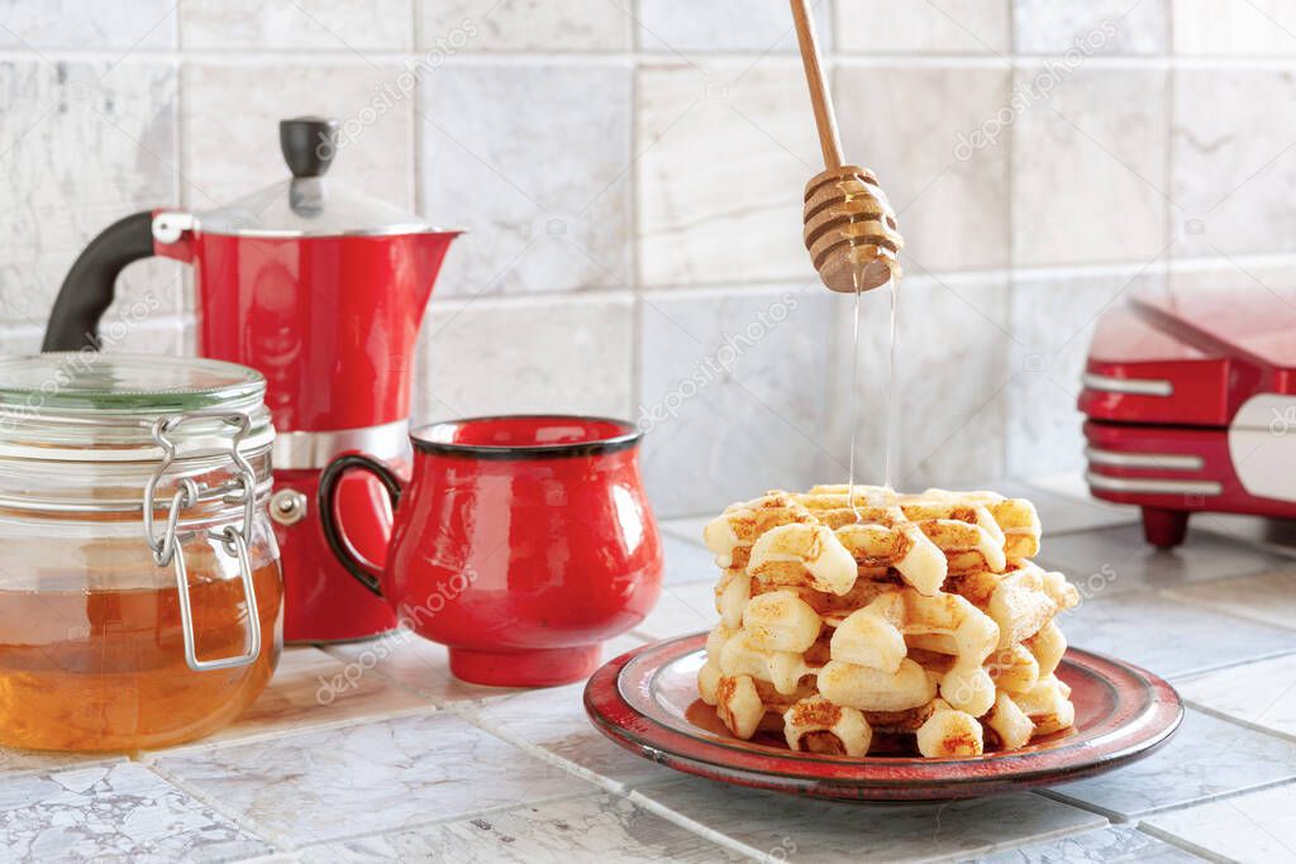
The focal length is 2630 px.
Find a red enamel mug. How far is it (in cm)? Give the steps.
Pixel: (514, 542)
Endpoints: (322, 519), (661, 559)
Size in the image = √((661 - 322)² + (559 - 519)²) = 341 px
Physical size ≈ 12.4 cm
Distance from the camera = focal length × physical size / size in the image = 2630 × 12.4 / 341 = 95.6 cm
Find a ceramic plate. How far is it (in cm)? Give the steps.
Pixel: (704, 748)
Endpoints: (590, 716), (1166, 738)
Size in the image = √((1166 - 590)² + (738 - 716)²) = 576 px
Physical size ≈ 18.3 cm
Distance from the camera = focal length × physical size / size in the image = 2630 × 18.3 / 576 = 83.6 cm
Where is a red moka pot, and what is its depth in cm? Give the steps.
Pixel: (305, 339)
Endpoints: (281, 122), (379, 631)
Size in the image = √((379 - 281)² + (631 - 122)²) = 518 px
Physical size ≈ 19.9 cm
Distance from the camera = focal length × physical size / size in the image = 2630 × 19.9 / 518 = 101.0 cm
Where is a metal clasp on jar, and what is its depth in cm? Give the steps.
Pixel: (224, 535)
Endpoints: (194, 414), (219, 667)
Size in the image = √((219 - 194)² + (667 - 414)²) = 254 px
Physical size ≈ 8.6 cm
Distance from the camera = focal length × physical size / size in the image = 2630 × 8.6 / 254 = 89.0 cm
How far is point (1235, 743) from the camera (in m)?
0.906
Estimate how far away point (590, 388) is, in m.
1.257
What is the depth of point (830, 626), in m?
0.856
